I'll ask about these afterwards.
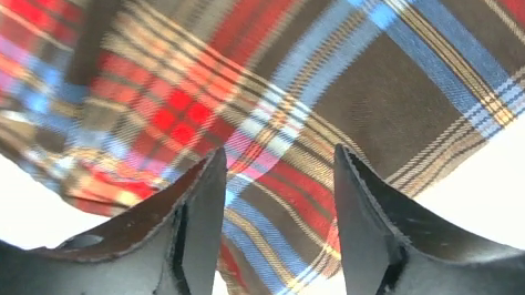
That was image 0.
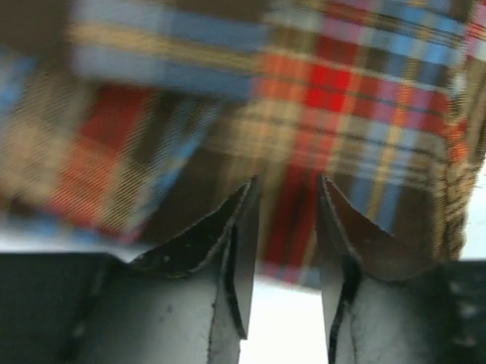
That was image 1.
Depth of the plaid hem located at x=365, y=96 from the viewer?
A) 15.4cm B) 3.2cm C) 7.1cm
A
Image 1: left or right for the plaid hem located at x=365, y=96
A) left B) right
B
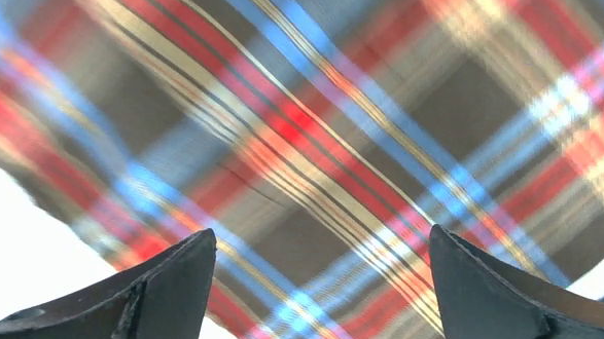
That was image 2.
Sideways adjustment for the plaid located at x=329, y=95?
Right: 0.4cm
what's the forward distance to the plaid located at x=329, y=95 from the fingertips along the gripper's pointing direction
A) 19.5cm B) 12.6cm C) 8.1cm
C
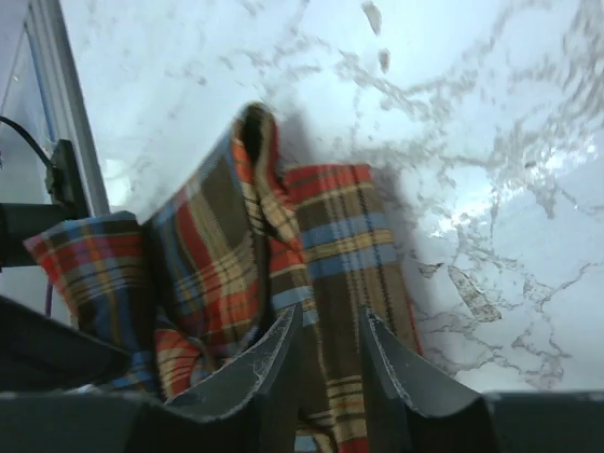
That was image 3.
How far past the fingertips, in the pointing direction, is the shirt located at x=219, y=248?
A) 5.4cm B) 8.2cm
B
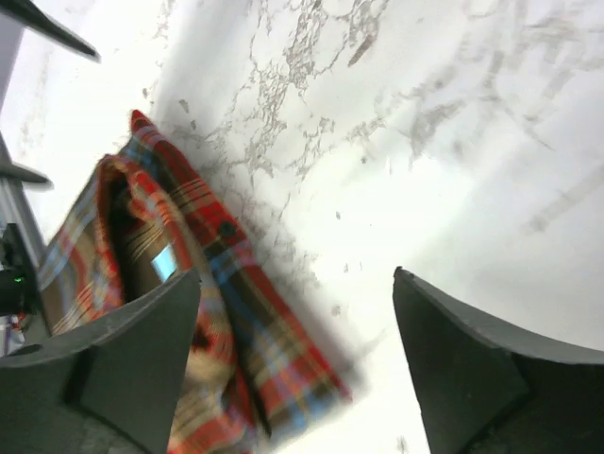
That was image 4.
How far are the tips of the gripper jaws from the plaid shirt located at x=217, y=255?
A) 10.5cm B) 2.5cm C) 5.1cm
A
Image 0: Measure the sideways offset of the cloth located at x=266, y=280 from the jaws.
Left: 0.6cm
